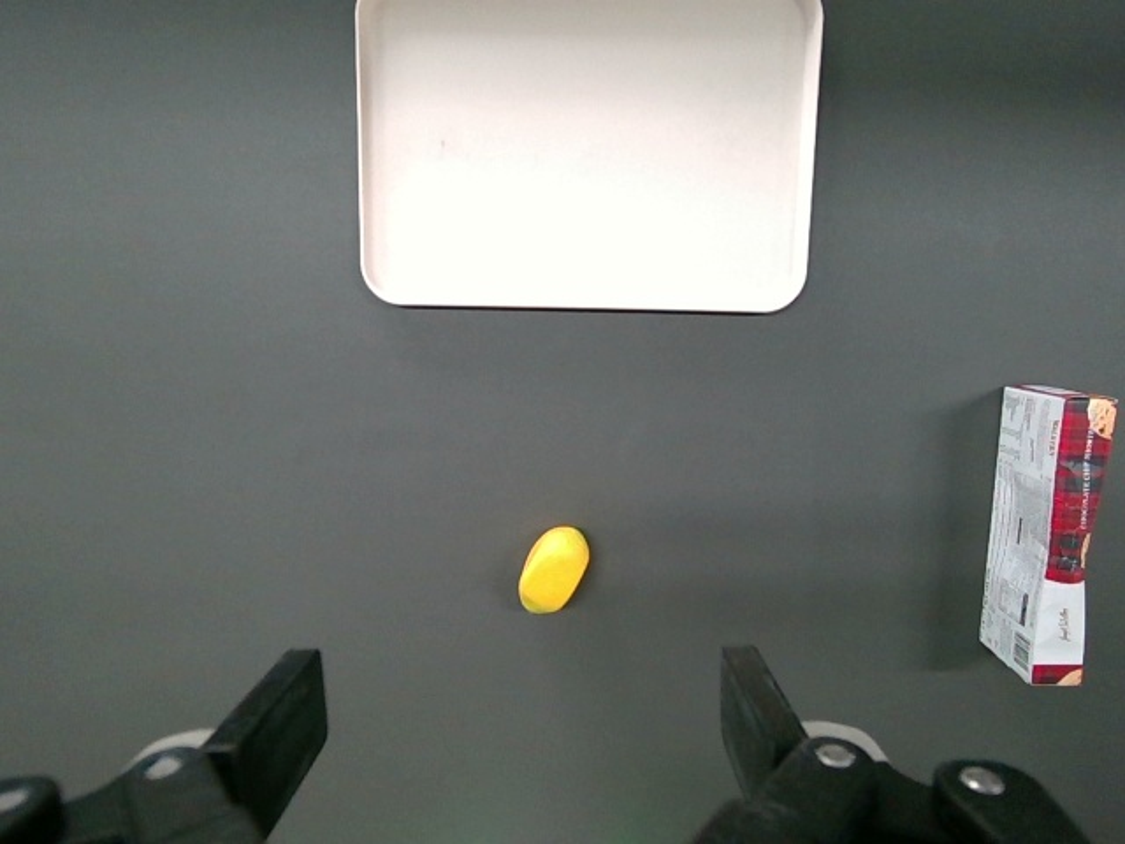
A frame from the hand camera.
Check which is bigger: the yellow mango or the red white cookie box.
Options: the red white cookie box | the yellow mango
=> the red white cookie box
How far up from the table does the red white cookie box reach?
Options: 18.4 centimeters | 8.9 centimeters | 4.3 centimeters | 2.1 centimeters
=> 8.9 centimeters
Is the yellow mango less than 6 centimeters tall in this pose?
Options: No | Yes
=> Yes
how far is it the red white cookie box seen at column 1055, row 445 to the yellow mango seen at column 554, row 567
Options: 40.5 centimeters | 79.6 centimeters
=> 40.5 centimeters
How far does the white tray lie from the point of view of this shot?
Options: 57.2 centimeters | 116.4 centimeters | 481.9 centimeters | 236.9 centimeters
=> 57.2 centimeters
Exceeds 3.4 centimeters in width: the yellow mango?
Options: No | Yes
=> Yes
